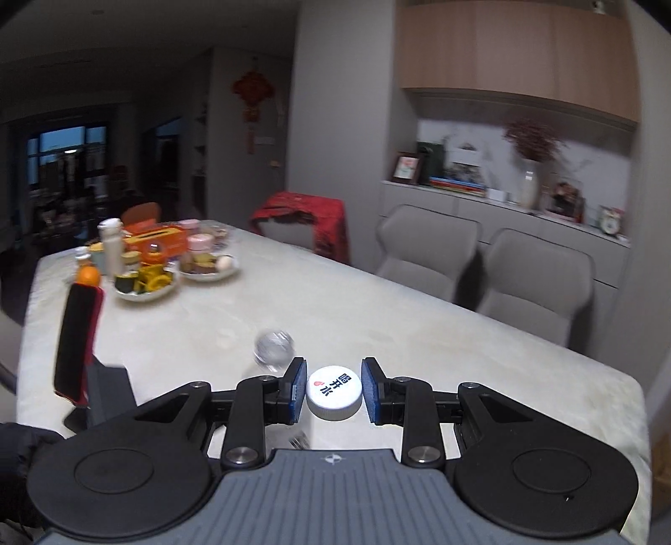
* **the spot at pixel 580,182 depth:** 111.7 centimetres
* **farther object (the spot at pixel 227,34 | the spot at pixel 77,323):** the spot at pixel 227,34
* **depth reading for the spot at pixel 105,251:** 66.8 centimetres
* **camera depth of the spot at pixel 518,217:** 112.6 centimetres
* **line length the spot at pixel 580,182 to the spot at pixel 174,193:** 397.1 centimetres
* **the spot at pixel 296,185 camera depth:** 192.5 centimetres
